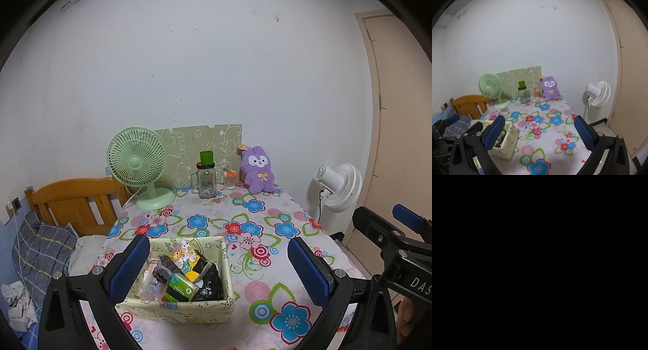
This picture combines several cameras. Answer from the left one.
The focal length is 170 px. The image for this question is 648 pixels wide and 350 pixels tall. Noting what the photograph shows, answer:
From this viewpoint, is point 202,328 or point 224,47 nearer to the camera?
point 202,328

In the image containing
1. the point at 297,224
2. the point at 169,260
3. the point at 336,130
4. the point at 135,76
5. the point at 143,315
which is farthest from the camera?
the point at 336,130

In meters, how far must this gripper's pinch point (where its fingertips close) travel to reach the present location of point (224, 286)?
0.178

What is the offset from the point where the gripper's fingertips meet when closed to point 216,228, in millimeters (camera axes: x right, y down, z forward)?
(-1, 90, 372)

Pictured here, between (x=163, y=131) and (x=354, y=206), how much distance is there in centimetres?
150.8

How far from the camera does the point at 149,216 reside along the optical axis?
0.571 meters

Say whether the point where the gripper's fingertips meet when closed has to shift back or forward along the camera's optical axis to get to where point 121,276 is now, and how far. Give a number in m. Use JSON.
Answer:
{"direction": "back", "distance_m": 0.063}

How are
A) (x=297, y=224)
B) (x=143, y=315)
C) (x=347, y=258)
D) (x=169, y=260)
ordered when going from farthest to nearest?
(x=297, y=224) → (x=347, y=258) → (x=169, y=260) → (x=143, y=315)

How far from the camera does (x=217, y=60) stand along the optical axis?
0.568 m

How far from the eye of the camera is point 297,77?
0.634m

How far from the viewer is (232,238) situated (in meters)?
0.461

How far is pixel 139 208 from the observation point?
2.050 feet

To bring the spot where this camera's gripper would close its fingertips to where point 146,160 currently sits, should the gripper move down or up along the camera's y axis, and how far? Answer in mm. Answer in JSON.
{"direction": "up", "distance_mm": 123}

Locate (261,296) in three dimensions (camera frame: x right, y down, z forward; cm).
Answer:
(9.0, 22.4, 28.2)

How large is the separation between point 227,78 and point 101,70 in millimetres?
599

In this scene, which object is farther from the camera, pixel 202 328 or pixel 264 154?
pixel 264 154

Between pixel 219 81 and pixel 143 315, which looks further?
pixel 219 81

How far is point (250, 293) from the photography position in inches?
11.49

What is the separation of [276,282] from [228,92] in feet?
2.359

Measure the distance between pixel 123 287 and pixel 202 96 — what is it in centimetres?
72.6

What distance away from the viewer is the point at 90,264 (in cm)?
41.4

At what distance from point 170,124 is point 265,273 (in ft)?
2.162

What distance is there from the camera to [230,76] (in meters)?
0.611

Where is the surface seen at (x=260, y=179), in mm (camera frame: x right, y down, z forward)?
(180, -35, 680)

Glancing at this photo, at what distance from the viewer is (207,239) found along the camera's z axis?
0.326 metres

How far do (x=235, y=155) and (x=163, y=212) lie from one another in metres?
0.418

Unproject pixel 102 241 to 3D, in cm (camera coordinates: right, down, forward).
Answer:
(-46.9, 21.7, 53.5)
